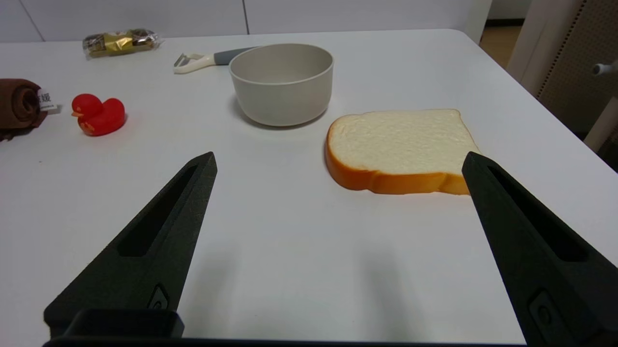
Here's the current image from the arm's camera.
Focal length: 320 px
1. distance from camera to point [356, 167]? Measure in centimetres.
26.1 centimetres.
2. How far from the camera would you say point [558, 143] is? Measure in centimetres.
31.0 centimetres.
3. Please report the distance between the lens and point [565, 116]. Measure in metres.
1.424 metres.
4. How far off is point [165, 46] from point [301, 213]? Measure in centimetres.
49.2 centimetres.
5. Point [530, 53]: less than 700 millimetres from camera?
No.
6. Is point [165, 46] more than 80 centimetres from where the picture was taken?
No.
